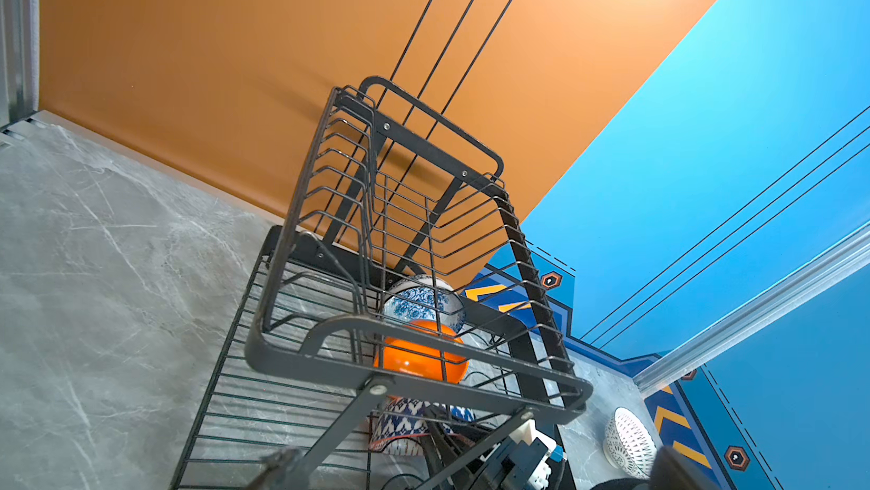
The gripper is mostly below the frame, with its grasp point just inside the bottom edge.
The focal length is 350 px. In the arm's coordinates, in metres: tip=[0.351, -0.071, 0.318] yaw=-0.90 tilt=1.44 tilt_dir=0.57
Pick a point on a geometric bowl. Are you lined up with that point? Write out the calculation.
Geometric bowl: at (401, 426)
Going straight down, the gripper lands: below the image
Offset right in the image ≈ 0.078 m
Offset up in the image ≈ 0.151 m
Image right, in the arm's axes = (cos(yaw), sin(yaw)) = (cos(-0.90), sin(-0.90)) = (0.622, -0.783)
Image up, in the arm's axes = (-sin(yaw), cos(yaw)) = (0.783, 0.622)
Move = offset right × image right + offset up × image up = 0.078 × (0.622, -0.783) + 0.151 × (0.783, 0.622) = (0.167, 0.033) m
Goal = tip + move = (0.351, -0.071) + (0.167, 0.033) = (0.518, -0.038) m
Length of the move = √(0.167² + 0.033²) = 0.170 m
Lined up (within 0.02 m)? 0.170 ≥ 0.02, so no
